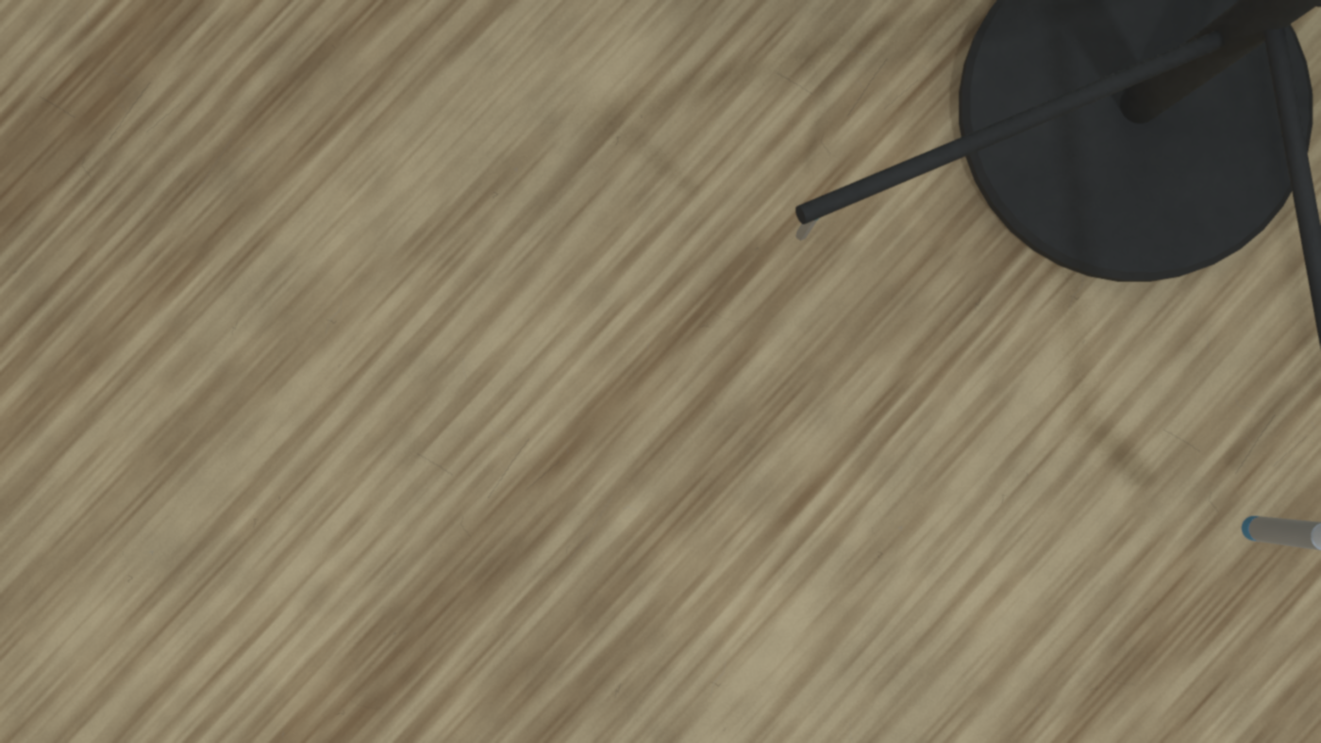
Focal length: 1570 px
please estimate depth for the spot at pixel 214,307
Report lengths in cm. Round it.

around 68 cm

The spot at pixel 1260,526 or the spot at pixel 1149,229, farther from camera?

the spot at pixel 1149,229

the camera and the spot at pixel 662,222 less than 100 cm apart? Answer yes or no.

yes

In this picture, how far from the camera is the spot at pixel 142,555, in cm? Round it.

around 68 cm

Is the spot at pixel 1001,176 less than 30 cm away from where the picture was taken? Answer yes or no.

no

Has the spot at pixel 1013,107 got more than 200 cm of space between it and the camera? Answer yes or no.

no

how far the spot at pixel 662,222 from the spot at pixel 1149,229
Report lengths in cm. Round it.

around 21 cm

